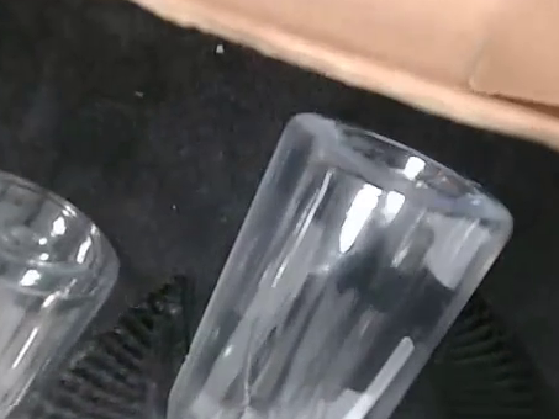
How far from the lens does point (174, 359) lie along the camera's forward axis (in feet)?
0.369

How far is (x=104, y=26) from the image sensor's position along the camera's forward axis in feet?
0.394

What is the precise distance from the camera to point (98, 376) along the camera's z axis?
0.317 ft

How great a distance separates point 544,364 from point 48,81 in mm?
137

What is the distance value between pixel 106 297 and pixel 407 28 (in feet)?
0.306

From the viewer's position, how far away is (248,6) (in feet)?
0.389

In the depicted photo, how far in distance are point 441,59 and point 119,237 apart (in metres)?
0.083

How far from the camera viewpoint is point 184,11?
118 millimetres

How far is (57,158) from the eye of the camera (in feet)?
0.421

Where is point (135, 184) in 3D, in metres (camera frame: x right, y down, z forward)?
(-0.034, -0.006, 0.130)

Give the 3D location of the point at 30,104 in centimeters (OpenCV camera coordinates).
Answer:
(-5.7, -2.4, 12.6)

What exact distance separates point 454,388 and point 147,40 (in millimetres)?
92

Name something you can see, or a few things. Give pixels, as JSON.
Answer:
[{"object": "clear bottle", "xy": [331, 302]}]

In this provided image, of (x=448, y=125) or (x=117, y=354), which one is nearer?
(x=117, y=354)

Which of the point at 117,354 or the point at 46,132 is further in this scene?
the point at 46,132

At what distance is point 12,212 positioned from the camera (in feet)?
0.414

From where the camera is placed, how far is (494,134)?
0.127 m
